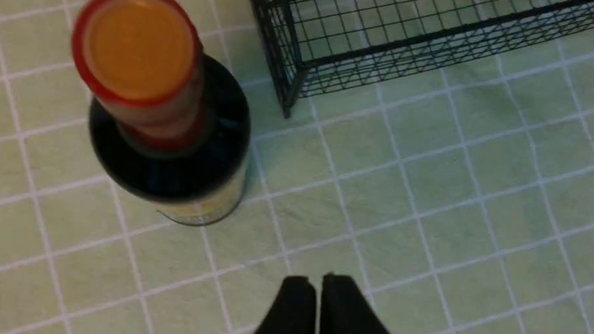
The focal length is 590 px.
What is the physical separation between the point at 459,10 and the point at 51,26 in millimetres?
285

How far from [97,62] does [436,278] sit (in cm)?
31.0

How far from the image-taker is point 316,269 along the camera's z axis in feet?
1.280

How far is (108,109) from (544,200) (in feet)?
1.135

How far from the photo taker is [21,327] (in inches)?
14.52

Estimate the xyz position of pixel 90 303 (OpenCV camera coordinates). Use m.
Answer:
(-0.130, 0.087, 0.375)

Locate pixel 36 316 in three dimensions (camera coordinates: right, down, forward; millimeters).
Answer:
(-162, 93, 370)

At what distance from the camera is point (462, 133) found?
1.357ft

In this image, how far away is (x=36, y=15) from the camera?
40.0 cm

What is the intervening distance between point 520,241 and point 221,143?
0.865 feet

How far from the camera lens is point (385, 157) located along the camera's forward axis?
406 mm

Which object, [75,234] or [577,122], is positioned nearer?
[75,234]

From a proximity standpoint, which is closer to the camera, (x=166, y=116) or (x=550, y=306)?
(x=166, y=116)

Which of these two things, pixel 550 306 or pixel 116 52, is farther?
pixel 550 306

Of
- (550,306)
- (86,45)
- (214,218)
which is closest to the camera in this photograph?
(86,45)

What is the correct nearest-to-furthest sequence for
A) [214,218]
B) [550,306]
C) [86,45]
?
[86,45] < [214,218] < [550,306]

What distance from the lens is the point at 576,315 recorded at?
402 mm

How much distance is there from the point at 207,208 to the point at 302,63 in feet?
0.285

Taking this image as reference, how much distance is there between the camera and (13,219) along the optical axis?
378 mm

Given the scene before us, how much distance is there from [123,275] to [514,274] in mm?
262

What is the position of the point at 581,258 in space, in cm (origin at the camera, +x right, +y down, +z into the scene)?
(19.8, 6.4, 40.8)

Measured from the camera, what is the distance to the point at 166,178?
0.727ft

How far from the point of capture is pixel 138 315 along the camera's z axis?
0.376m
